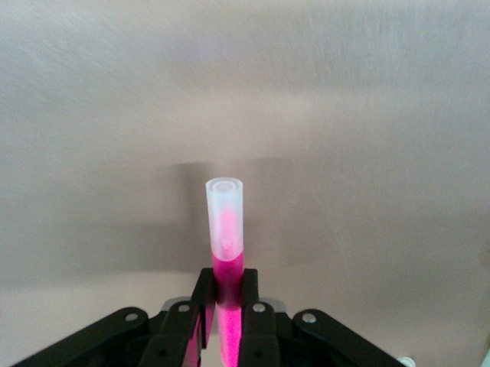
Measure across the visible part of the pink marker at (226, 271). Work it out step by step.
Physical size ≈ 1.4 cm
Opposite edges: (213, 272), (243, 271)
Size in pixels = √((243 − 213)² + (272 − 271)²) = 30 px
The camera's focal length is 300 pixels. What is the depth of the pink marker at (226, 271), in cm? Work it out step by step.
Depth = focal length × physical size / size in pixels = 300 × 1.4 / 30 = 14.0 cm
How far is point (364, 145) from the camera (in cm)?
16.1
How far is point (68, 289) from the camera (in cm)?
19.1
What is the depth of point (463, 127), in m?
0.160
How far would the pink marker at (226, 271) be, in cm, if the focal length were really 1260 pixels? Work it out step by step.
Depth = focal length × physical size / size in pixels = 1260 × 1.4 / 30 = 58.8 cm
